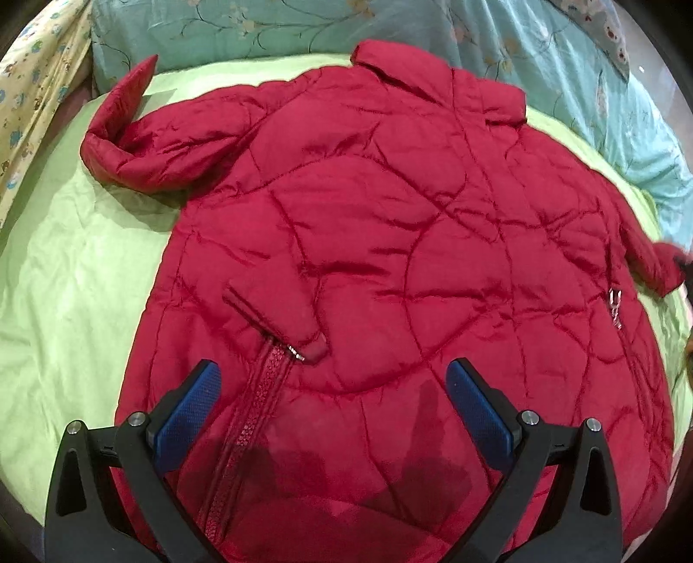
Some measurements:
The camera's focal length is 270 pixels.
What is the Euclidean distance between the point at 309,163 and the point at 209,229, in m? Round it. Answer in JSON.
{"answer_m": 0.08}
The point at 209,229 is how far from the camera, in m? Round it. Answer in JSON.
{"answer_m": 0.15}
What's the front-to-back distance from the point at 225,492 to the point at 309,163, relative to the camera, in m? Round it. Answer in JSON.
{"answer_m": 0.08}
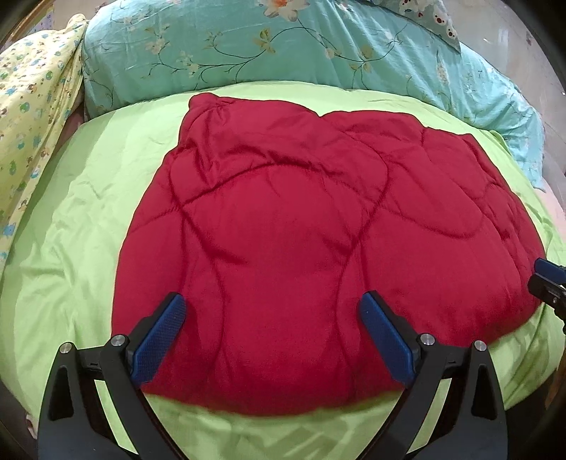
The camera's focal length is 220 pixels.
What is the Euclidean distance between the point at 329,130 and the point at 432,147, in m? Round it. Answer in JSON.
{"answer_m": 0.13}
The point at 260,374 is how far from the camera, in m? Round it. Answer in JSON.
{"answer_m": 0.09}
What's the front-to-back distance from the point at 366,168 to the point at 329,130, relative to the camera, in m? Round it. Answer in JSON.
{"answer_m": 0.03}
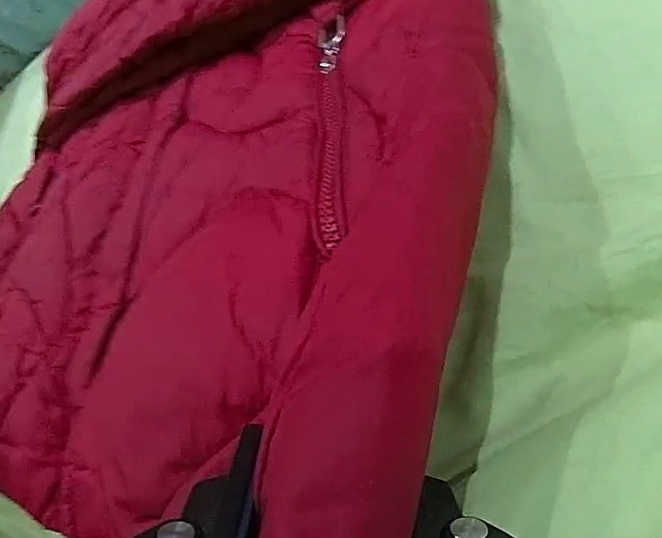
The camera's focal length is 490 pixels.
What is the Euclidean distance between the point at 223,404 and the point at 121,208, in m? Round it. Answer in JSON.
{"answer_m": 0.19}
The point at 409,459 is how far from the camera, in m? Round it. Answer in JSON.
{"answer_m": 0.09}
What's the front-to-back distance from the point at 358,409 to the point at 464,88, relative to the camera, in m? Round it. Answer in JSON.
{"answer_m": 0.07}
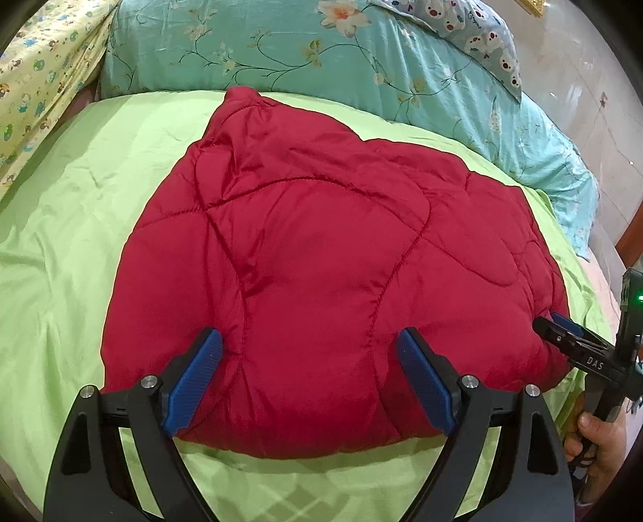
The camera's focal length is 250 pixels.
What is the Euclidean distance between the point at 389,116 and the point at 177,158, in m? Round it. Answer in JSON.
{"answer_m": 0.49}
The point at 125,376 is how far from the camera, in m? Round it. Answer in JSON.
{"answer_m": 0.08}
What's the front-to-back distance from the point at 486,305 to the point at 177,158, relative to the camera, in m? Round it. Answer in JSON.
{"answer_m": 0.17}
